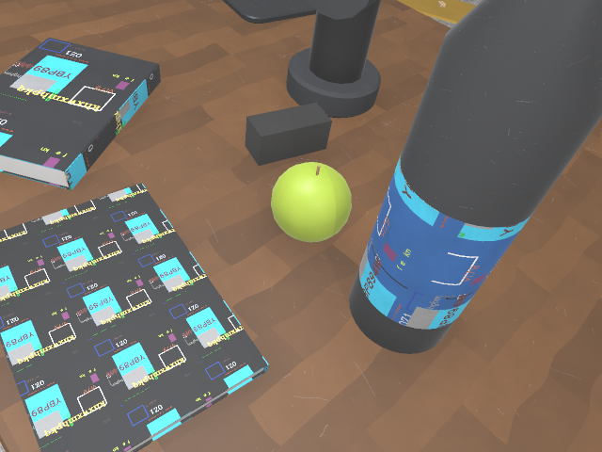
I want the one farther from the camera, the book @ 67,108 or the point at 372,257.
The book @ 67,108.
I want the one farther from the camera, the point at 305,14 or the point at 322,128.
The point at 305,14.
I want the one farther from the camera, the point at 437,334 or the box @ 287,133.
The box @ 287,133.
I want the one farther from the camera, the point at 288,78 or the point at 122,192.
The point at 288,78.
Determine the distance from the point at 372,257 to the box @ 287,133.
0.201 metres.
